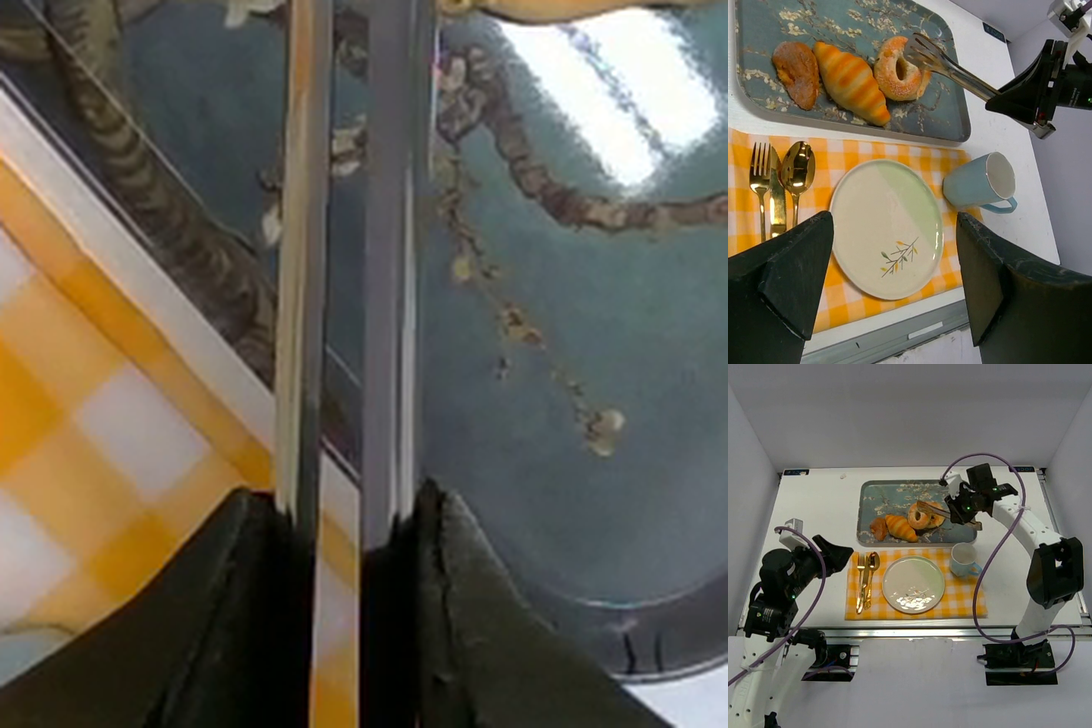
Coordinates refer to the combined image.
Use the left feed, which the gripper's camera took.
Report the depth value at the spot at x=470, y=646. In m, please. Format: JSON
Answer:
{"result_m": 0.096}
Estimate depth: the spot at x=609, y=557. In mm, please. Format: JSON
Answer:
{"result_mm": 282}
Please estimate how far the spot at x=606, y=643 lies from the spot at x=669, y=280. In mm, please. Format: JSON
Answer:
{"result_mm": 79}
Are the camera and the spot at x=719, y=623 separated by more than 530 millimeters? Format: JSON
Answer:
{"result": false}
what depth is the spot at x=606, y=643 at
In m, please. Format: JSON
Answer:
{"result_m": 0.278}
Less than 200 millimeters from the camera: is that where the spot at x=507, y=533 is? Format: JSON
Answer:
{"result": false}
